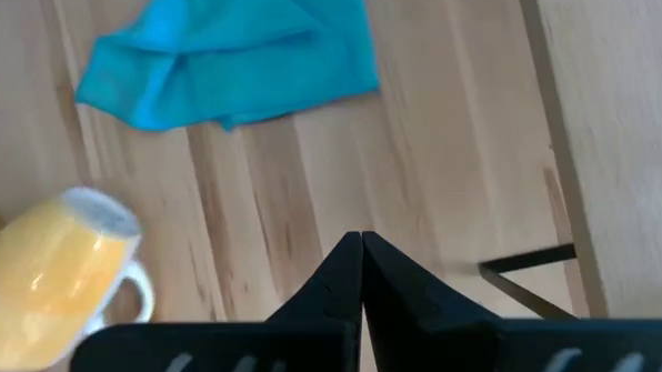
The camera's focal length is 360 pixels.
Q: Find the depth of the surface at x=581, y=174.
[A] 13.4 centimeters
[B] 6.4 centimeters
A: A
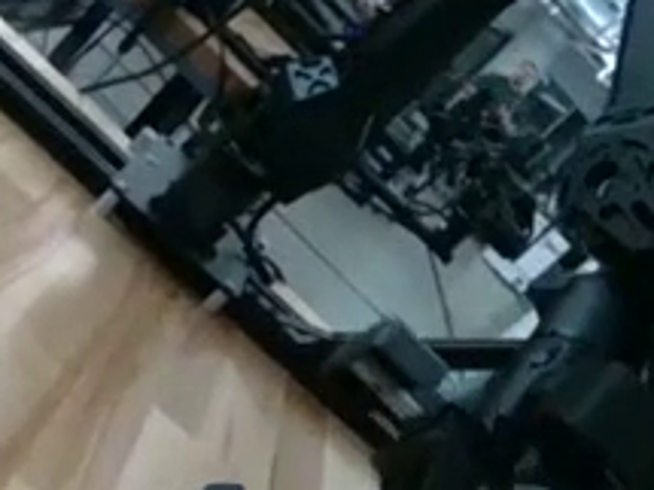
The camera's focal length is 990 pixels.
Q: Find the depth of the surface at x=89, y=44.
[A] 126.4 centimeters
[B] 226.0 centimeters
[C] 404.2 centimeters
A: B
